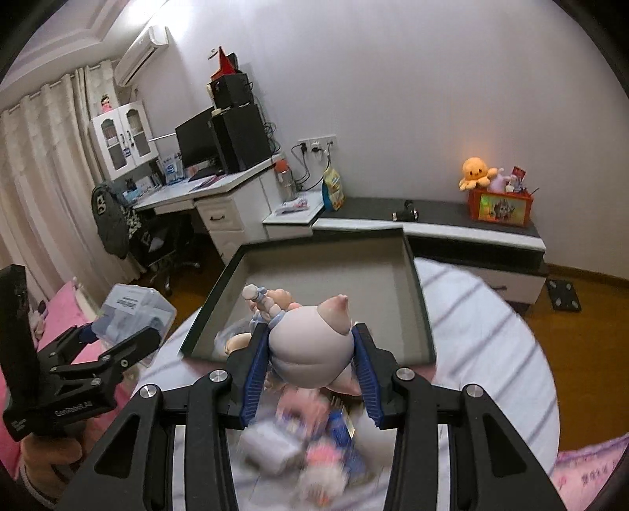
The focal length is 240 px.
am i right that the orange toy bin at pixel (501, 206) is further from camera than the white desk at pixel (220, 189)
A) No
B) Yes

A) No

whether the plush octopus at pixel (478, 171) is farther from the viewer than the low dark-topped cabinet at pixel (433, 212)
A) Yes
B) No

B) No

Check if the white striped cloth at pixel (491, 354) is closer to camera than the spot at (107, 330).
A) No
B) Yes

A) No

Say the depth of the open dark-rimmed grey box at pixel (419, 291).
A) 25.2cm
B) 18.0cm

A) 25.2cm

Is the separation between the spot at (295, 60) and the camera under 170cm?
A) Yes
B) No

A) Yes

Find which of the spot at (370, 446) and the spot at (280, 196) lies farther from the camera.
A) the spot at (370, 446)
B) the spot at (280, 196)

B) the spot at (280, 196)

